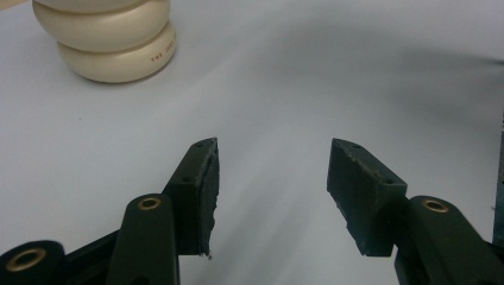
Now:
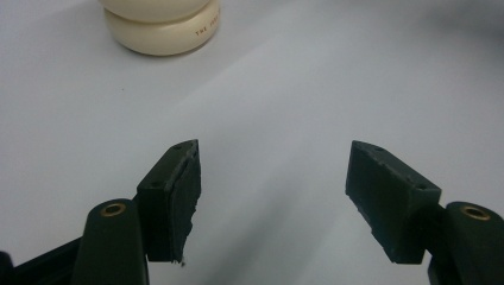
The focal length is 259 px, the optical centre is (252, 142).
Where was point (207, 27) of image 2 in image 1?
[163, 53]
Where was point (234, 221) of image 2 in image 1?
hidden
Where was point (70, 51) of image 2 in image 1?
[26, 83]
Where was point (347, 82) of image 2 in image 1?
[300, 95]
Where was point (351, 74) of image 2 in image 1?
[303, 87]
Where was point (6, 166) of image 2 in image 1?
out of view
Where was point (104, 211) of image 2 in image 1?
on the gripper
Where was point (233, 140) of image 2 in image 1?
hidden
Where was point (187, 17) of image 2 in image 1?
[142, 45]
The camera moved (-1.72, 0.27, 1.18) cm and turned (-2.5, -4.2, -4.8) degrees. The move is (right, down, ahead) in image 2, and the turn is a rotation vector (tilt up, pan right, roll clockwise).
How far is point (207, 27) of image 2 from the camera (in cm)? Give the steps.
Match in image 1: (163, 53)
Lens distortion: small
With the camera's turn undone = (163, 53) rotated by (2.5, 4.2, 4.8) degrees = (191, 36)
Disparity in x = 191 - 207 = -16 px
Pixels from centre = 191 - 252 = -61 px
Depth = (focal length * move right - pixels from centre * move ahead) / disparity = (259 * (-1.72) - (-61) * 1.18) / (-16) = (-445.48 - (-71.98)) / (-16) = -373.5 / (-16) = 23.3 cm
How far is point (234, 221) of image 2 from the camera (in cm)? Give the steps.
Match in image 1: hidden, so can't triangulate
Depth by eye: about 16.3 cm
